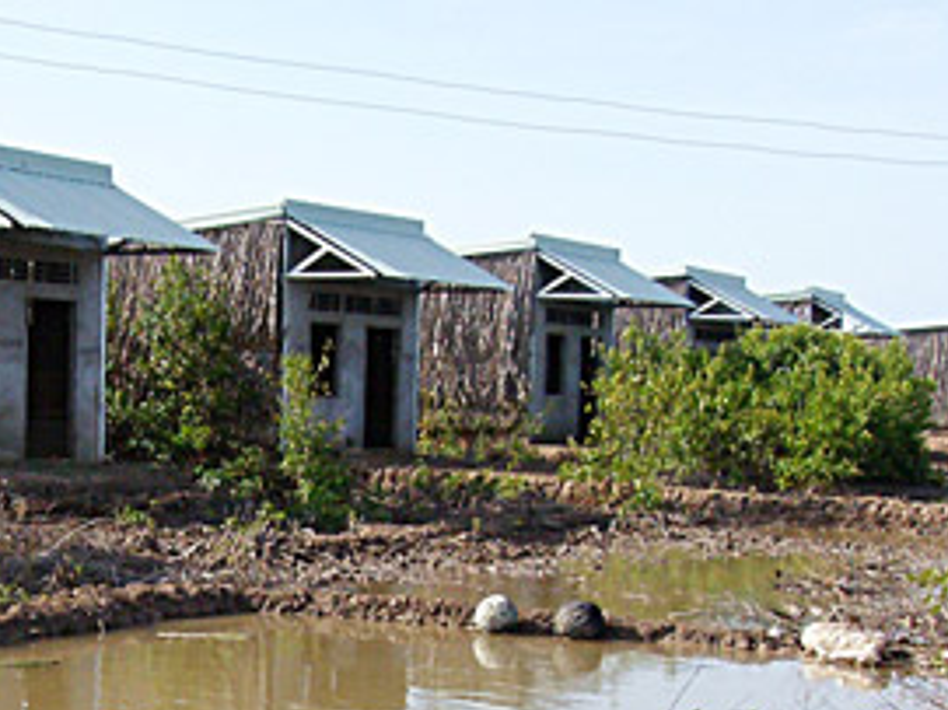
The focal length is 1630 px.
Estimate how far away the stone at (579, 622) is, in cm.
1206.2
